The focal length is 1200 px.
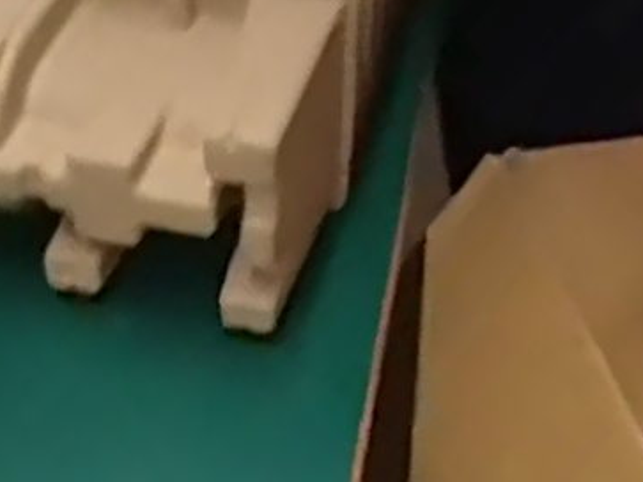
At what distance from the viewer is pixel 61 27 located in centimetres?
55.7

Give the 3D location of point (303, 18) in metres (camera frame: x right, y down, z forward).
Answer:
(-0.008, -0.099, 0.529)

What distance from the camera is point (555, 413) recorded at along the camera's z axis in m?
0.634

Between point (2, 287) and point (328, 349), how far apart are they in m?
0.168

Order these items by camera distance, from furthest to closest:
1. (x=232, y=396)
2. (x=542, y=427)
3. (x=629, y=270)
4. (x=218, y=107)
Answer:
(x=629, y=270) > (x=542, y=427) > (x=232, y=396) > (x=218, y=107)

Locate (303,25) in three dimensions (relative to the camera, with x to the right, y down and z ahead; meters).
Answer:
(-0.008, -0.095, 0.528)

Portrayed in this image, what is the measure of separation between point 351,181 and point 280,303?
95mm

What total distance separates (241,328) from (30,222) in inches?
4.70

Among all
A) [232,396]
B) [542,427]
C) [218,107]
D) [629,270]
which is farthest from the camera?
[629,270]

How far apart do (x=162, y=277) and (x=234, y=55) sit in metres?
0.117

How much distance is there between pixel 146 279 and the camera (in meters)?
0.581

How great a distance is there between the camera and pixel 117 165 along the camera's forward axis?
0.521 m

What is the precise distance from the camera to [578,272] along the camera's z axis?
0.992 m

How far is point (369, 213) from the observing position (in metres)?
0.626

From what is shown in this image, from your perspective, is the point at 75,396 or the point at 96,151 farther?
the point at 75,396

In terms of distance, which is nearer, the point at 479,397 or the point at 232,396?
the point at 232,396

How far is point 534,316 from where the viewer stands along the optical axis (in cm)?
63.3

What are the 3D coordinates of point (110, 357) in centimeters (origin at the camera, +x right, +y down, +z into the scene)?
(-10.5, 5.7, 59.4)

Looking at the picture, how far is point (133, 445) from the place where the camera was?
595mm

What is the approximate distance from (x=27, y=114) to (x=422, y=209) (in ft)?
2.129

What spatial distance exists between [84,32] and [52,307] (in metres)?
0.138

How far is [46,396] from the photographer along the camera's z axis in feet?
1.969

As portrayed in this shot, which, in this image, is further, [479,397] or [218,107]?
[479,397]
